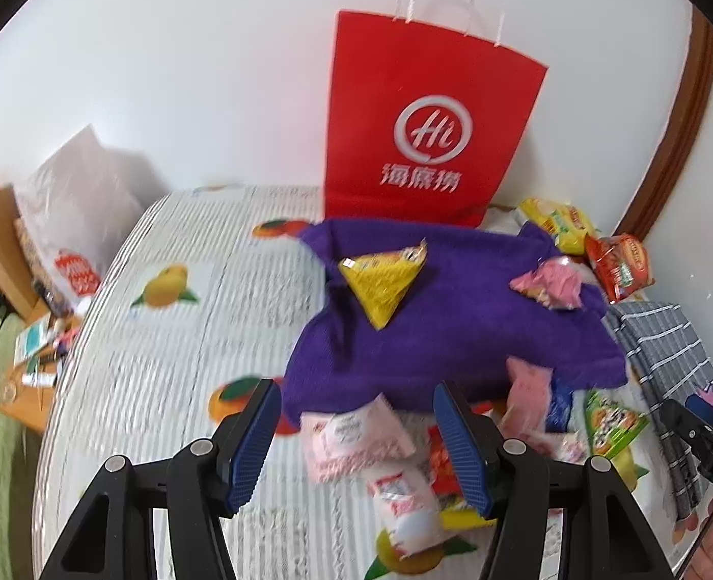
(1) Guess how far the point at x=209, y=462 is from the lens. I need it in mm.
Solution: 66 mm
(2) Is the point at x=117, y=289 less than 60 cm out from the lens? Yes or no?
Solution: yes
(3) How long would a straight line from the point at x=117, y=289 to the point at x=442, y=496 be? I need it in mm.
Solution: 396 mm
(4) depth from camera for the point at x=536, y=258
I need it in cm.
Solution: 38.3 cm
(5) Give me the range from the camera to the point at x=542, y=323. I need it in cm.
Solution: 32.3 cm
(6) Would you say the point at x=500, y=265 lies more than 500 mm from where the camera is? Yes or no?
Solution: no
